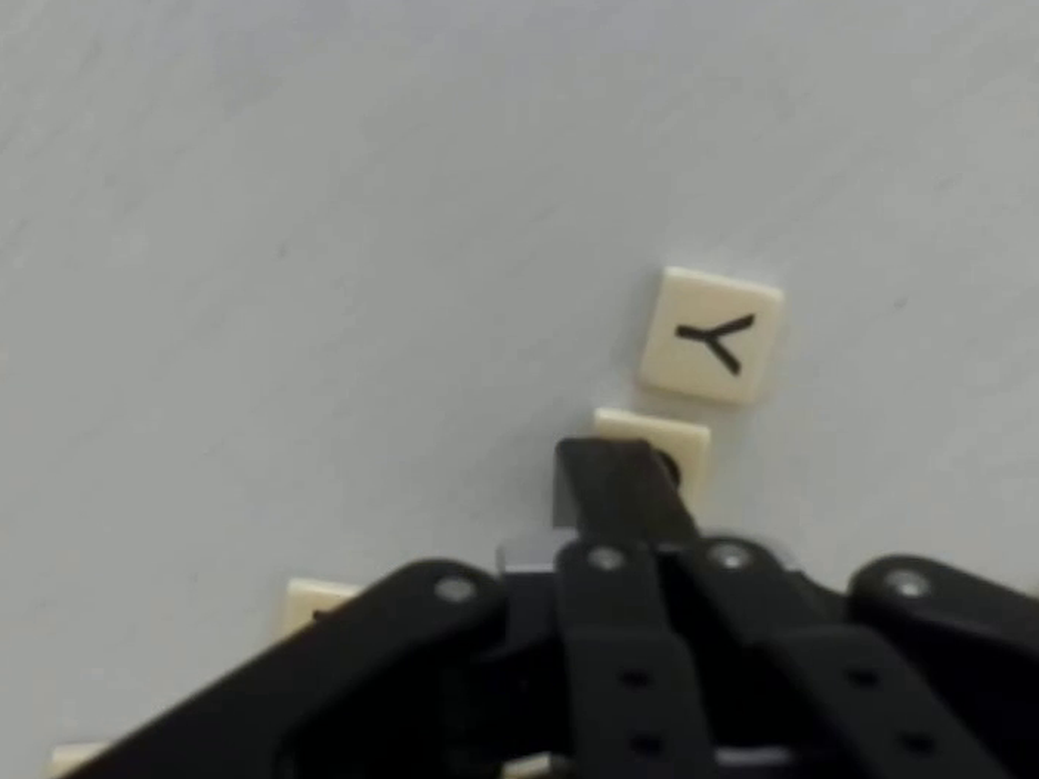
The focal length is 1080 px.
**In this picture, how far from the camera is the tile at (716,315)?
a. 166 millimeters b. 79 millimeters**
a.

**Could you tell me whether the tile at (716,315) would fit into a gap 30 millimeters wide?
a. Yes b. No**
a.

